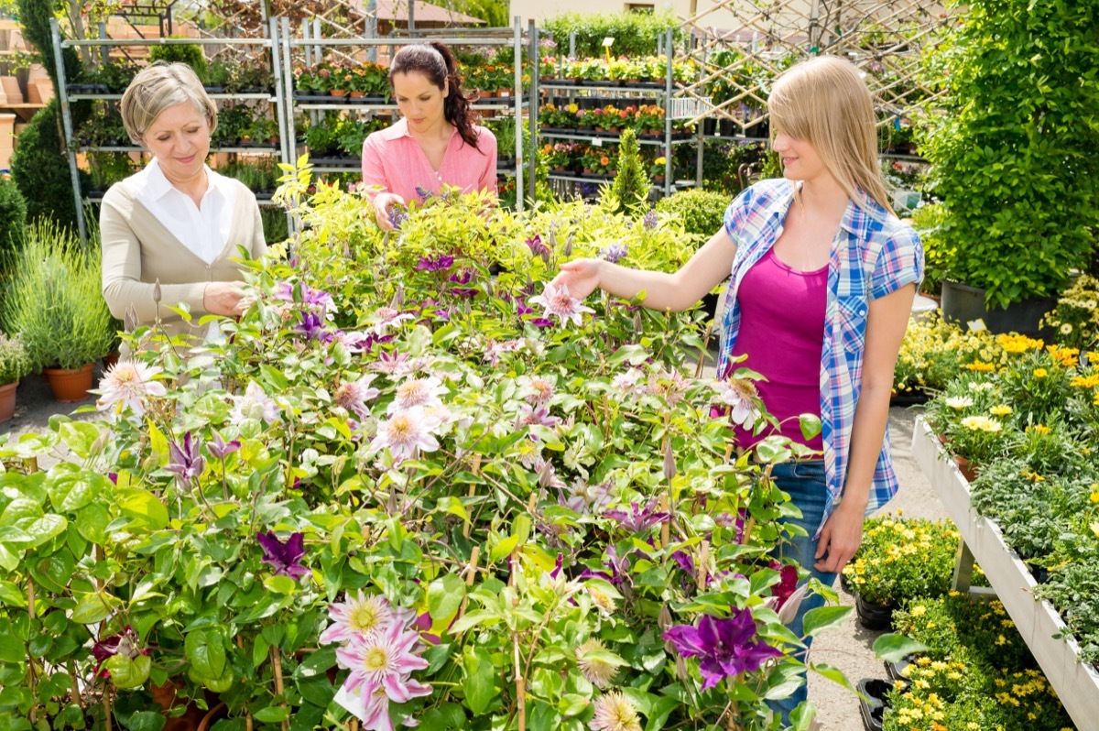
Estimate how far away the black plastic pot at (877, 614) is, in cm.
327.0
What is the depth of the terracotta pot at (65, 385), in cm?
556.6
